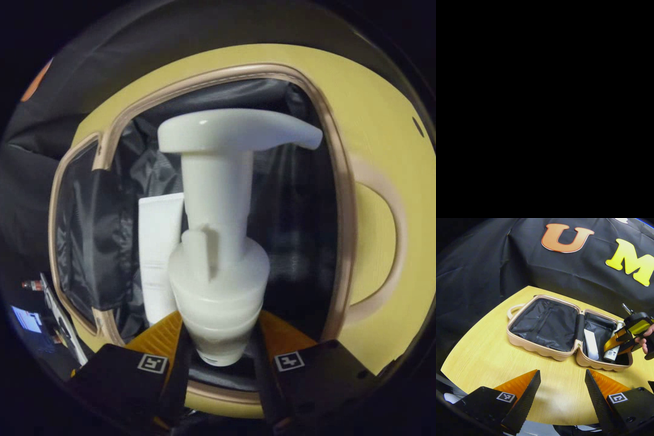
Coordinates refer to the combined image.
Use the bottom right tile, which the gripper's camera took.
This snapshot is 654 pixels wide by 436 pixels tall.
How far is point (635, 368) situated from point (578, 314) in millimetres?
400

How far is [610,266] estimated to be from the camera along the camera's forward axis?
0.407m

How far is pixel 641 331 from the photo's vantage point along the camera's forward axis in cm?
17.7

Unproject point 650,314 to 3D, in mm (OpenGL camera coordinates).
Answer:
(812, 119, -474)

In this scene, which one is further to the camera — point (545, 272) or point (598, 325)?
point (545, 272)

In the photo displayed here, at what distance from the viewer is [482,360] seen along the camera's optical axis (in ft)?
0.779

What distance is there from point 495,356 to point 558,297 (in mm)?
533

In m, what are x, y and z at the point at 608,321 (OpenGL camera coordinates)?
(0.326, 0.035, -0.456)

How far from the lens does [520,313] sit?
0.335 m

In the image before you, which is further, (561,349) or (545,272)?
(545,272)

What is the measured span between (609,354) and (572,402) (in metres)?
0.205

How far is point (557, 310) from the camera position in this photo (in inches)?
17.30

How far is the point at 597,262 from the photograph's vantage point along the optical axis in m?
0.424

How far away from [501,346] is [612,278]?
0.683 meters

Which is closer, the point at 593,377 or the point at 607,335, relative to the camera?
the point at 593,377

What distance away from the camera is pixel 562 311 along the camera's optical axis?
438 millimetres

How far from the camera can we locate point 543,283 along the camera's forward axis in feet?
2.074
